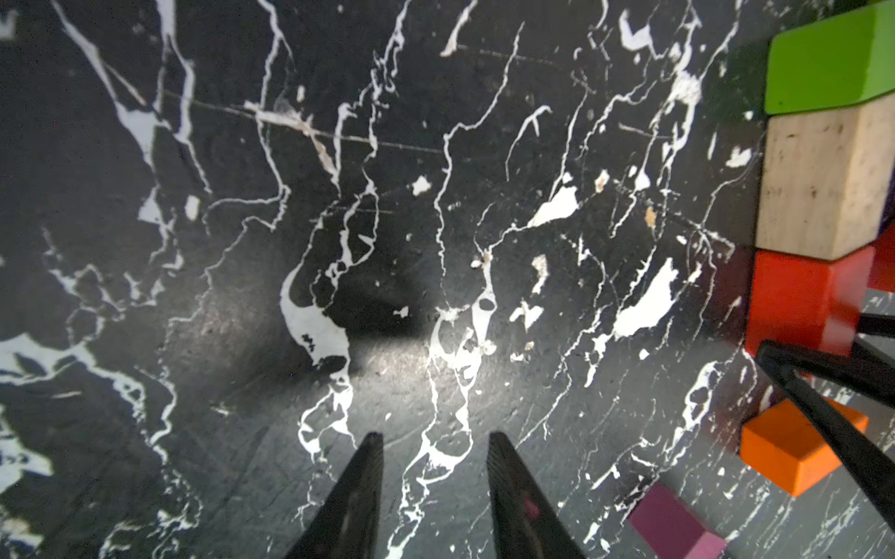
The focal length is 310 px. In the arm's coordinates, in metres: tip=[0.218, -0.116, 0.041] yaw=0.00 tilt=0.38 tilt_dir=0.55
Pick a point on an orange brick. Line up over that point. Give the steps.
Orange brick: pixel (784, 449)
Going straight down, the gripper lands at: (413, 389)
Error right in the image ≈ 0.218 m
Error up in the image ≈ -0.071 m
Image right, in the arm's axes = (cos(yaw), sin(yaw)) = (cos(0.00), sin(0.00)) = (1.000, 0.000)
Image up, in the arm's axes = (-sin(yaw), cos(yaw)) = (0.000, 1.000)
Move = error right × image right + error up × image up = 0.218 × (1.000, 0.000) + (-0.071) × (0.000, 1.000) = (0.218, -0.071) m
Target = tip + move = (0.218, -0.116) + (0.218, -0.071) = (0.436, -0.187) m
Distance to move = √(0.218² + (-0.071)²) = 0.229 m
Lined up before the move (within 0.02 m)? 0.229 ≥ 0.02, so no
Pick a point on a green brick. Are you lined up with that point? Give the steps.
Green brick: pixel (806, 71)
Going straight down, the gripper lands at: (413, 389)
Error right in the image ≈ 0.160 m
Error up in the image ≈ 0.113 m
Image right, in the arm's axes = (cos(yaw), sin(yaw)) = (cos(0.00), sin(0.00)) = (1.000, 0.000)
Image up, in the arm's axes = (-sin(yaw), cos(yaw)) = (0.000, 1.000)
Move = error right × image right + error up × image up = 0.160 × (1.000, 0.000) + 0.113 × (0.000, 1.000) = (0.160, 0.113) m
Target = tip + move = (0.218, -0.116) + (0.160, 0.113) = (0.378, -0.003) m
Distance to move = √(0.160² + 0.113²) = 0.196 m
Lined up (within 0.02 m)? 0.196 ≥ 0.02, so no
